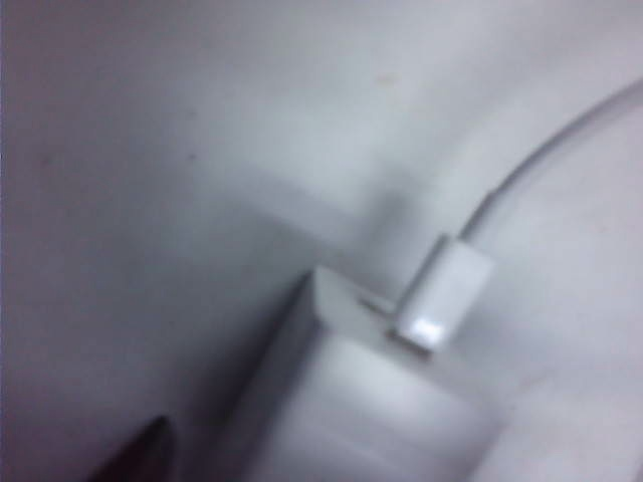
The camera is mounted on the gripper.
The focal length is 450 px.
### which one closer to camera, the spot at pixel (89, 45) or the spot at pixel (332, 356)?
the spot at pixel (332, 356)

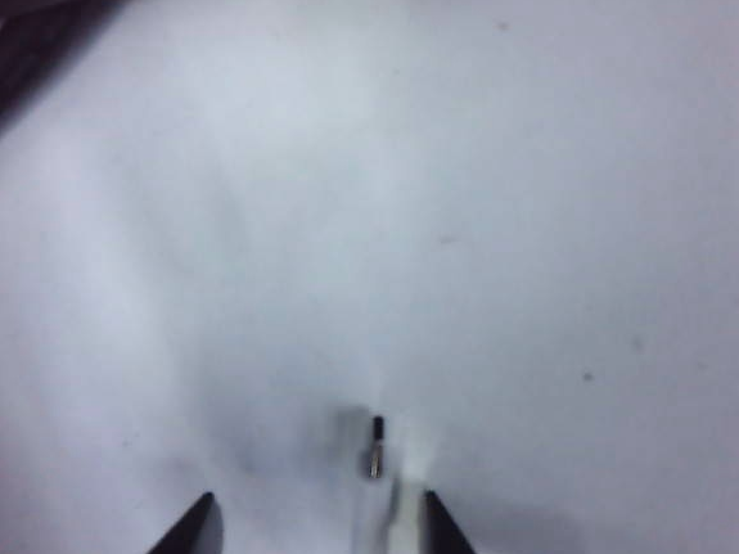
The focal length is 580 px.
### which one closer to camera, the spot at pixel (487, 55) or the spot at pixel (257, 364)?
the spot at pixel (487, 55)

